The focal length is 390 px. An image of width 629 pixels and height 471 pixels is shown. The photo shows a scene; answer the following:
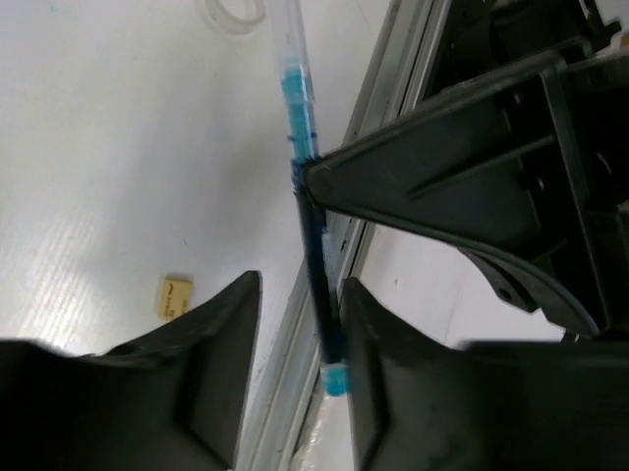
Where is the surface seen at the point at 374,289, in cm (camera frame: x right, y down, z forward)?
(6.4, 5.4, 41.0)

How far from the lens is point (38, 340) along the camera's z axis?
0.279 metres

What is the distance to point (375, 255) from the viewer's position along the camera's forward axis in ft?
1.339

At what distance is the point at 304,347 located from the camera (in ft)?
1.248

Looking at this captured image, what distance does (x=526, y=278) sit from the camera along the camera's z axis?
0.142 metres

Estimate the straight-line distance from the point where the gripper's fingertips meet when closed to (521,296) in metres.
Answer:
0.095

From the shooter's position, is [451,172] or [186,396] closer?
[186,396]

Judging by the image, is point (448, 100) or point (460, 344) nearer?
point (448, 100)

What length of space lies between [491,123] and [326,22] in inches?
12.11

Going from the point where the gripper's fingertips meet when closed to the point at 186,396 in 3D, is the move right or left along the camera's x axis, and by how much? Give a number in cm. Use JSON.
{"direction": "left", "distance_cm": 1.7}

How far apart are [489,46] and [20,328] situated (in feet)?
1.575

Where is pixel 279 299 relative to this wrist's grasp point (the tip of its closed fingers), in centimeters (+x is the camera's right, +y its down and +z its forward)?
(-2.7, 4.1, 21.7)

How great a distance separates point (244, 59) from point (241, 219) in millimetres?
142

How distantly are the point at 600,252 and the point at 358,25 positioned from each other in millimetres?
348

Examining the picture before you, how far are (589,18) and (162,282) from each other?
41.3 cm

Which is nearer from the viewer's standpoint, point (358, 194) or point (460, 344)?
point (358, 194)

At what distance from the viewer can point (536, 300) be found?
154 mm

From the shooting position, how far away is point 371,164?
0.125 m

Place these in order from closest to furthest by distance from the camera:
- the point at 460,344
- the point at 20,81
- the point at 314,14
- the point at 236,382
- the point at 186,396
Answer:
the point at 186,396, the point at 236,382, the point at 20,81, the point at 314,14, the point at 460,344

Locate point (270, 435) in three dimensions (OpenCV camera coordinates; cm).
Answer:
(-4.2, 18.8, 36.7)

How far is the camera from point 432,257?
447mm

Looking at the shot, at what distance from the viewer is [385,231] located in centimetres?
41.3

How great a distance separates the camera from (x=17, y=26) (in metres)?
0.266

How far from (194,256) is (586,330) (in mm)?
276

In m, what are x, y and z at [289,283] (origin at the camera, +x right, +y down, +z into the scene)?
(-0.024, 0.042, 0.370)

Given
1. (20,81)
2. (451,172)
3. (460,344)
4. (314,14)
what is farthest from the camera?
(460,344)

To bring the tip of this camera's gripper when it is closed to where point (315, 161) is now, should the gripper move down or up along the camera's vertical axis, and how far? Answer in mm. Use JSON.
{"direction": "up", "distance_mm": 42}
